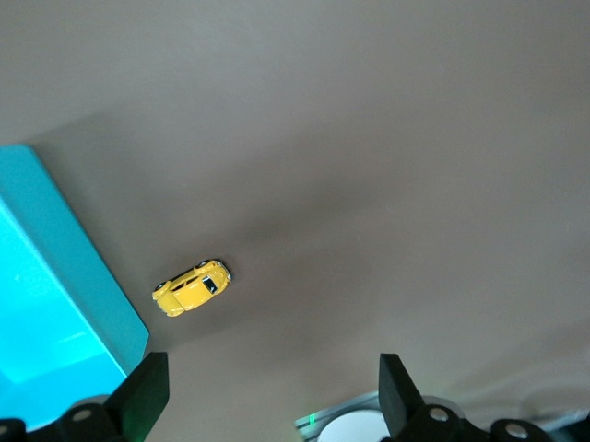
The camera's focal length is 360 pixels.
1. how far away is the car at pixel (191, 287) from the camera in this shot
44.2 centimeters
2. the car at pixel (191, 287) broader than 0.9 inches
Yes
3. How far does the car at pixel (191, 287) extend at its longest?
9.9 centimeters
